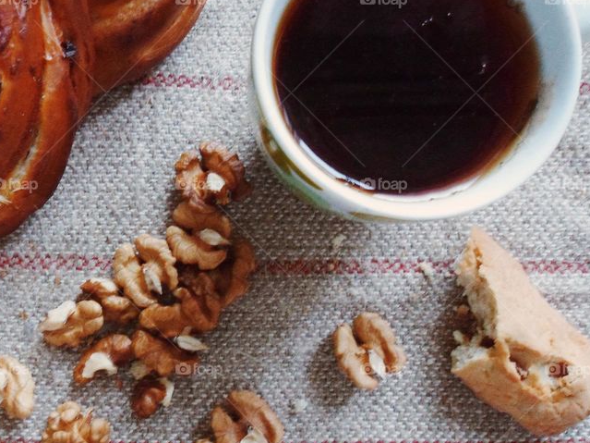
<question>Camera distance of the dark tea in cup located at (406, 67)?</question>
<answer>Roughly 0.316 m</answer>
